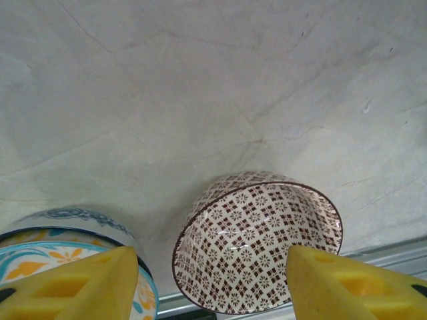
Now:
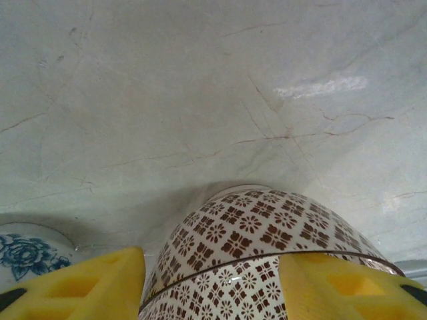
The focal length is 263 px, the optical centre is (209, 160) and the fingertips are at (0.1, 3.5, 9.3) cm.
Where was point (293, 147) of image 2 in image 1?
[266, 148]
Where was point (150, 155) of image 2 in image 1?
[175, 156]
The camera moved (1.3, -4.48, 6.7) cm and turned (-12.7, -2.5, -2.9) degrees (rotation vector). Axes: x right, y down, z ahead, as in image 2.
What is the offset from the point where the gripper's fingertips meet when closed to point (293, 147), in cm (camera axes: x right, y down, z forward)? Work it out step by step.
Same point in image 1: (266, 148)
Lens distortion: small
Without the rotation = (266, 148) rotated by (12.7, 2.5, 2.9) degrees = (282, 91)
Disparity in y = 91 - 147 = -56 px
Pixels from centre = 91 - 160 = -69 px
Depth = (focal length × move down - pixels from centre × move ahead) / disparity = (263 × (-4.48) - (-69) × 6.7) / (-56) = (-1178.24 - (-462.3)) / (-56) = -715.94 / (-56) = 12.8 cm
Right of the camera = (x - centre x) × depth / focal length = (293 - 209) × 12.8 / 263 = 4.1 cm
Down from the camera = (y - centre y) × depth / focal length = (147 - 160) × 12.8 / 263 = -0.6 cm
Offset = (right, down, depth) - fingertips = (4.1, -0.6, 12.8) - (0.1, 3.5, 9.3) = (4.0, -4.1, 3.5) cm
Between the fingers? no
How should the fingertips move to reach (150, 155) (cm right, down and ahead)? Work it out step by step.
Same point in image 1: (175, 156)
Lens distortion: small
Without the rotation = (175, 156) rotated by (12.7, 2.5, 2.9) degrees = (188, 95)
Disparity in y = 95 - 155 = -60 px
Pixels from centre = 95 - 160 = -65 px
Depth = (focal length × move down - pixels from centre × move ahead) / disparity = (263 × (-4.48) - (-65) × 6.7) / (-60) = (-1178.24 - (-435.5)) / (-60) = -742.74 / (-60) = 12.4 cm
Right of the camera = (x - centre x) × depth / focal length = (150 - 209) × 12.4 / 263 = -2.8 cm
Down from the camera = (y - centre y) × depth / focal length = (155 - 160) × 12.4 / 263 = -0.2 cm
Offset = (right, down, depth) - fingertips = (-2.8, -0.2, 12.4) - (0.1, 3.5, 9.3) = (-2.9, -3.7, 3.1) cm
Between the fingers? no
